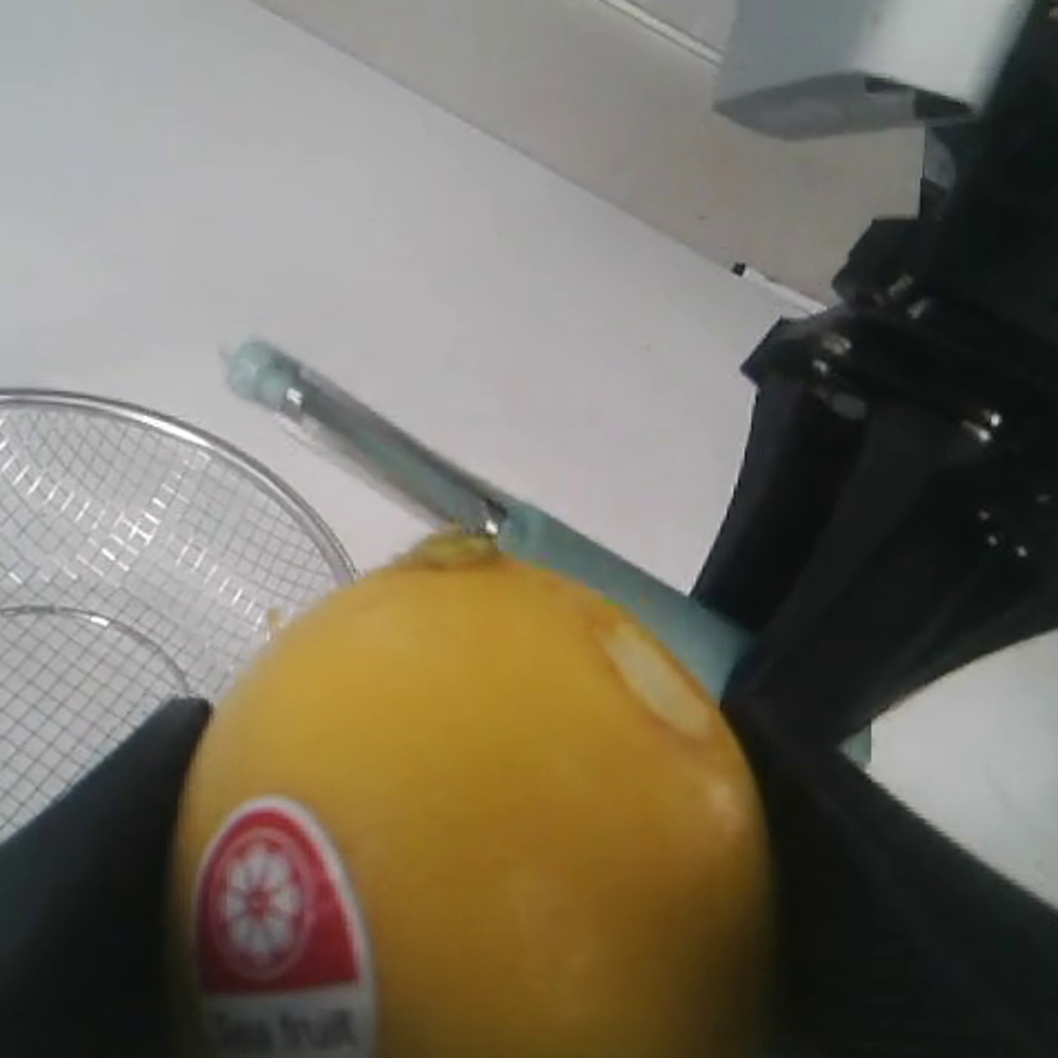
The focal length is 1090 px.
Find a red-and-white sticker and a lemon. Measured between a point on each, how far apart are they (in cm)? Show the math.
Red-and-white sticker: pixel (281, 945), depth ≈ 8.2 cm
Lemon: pixel (503, 799), depth ≈ 8.5 cm
Difference in the image plane ≈ 2.0 cm
Depth difference = 8.5 - 8.2 = 0.3 cm
Total distance = sqrt(difference in the image plane^2 + depth difference^2) = sqrt(2.0^2 + 0.3^2) = 2.0 cm
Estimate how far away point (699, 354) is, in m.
0.613
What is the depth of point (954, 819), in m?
0.461
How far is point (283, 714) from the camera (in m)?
0.092
